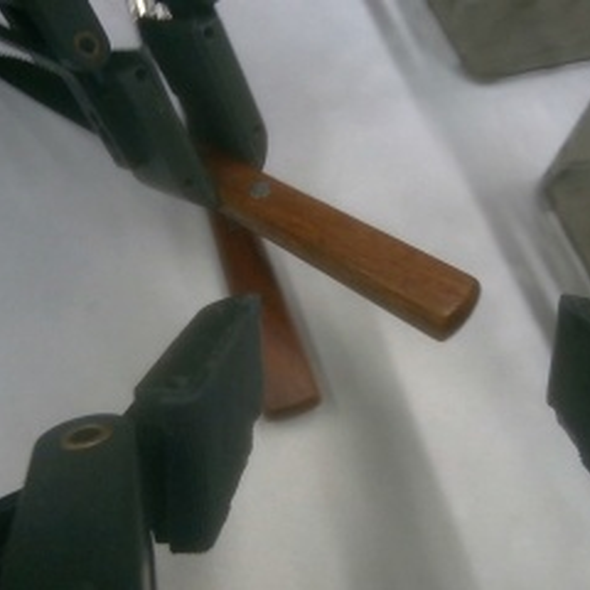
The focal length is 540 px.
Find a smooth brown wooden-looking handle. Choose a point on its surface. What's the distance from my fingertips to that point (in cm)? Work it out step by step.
Where the fingertips would meet: pixel (400, 336), depth ≈ 11.2 cm
Smooth brown wooden-looking handle: pixel (399, 276), depth ≈ 12.3 cm
Ahead = object depth - fingertip depth = 12.3 - 11.2 = 1.1 cm
Right of the fingertips ≈ 0.1 cm
Down from the fingertips ≈ -1.3 cm
Distance = sqrt(ahead^2 + right^2 + down^2) = sqrt(1.1^2 + 0.1^2 + (-1.3)^2) = 1.7 cm
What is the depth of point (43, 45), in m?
0.11
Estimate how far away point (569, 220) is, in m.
0.18
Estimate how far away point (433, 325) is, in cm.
11.9
